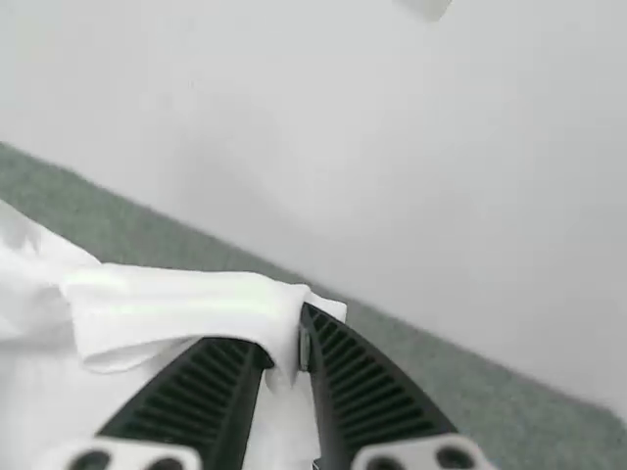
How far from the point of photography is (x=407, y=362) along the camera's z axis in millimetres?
536

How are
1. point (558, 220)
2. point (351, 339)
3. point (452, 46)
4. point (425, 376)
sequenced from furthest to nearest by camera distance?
1. point (425, 376)
2. point (558, 220)
3. point (452, 46)
4. point (351, 339)

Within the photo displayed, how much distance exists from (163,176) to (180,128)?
76mm

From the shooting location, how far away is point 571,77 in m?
0.395

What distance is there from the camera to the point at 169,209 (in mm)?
566

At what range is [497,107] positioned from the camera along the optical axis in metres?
0.420

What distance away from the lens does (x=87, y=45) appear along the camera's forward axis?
0.454 m

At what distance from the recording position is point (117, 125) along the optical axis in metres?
0.509

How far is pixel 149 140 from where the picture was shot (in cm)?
51.2

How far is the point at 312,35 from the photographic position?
1.332 feet

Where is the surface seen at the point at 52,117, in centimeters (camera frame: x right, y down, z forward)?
(-31.7, -13.9, 51.8)

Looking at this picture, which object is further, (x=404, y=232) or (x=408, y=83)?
(x=404, y=232)

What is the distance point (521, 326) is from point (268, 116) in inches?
16.12

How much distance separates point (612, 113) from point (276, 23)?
320 millimetres

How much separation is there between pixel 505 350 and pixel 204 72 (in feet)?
1.676

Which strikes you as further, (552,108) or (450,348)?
(450,348)

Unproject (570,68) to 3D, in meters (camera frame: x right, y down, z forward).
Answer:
(0.219, -0.148, 0.391)

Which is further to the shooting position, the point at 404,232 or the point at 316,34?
the point at 404,232

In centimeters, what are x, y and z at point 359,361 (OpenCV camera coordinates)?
(0.8, 2.9, 10.3)

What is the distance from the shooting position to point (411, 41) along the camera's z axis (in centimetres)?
39.6

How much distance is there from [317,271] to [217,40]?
298mm

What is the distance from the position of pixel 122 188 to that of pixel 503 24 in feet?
1.516

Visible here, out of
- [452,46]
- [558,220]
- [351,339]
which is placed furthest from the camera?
[558,220]
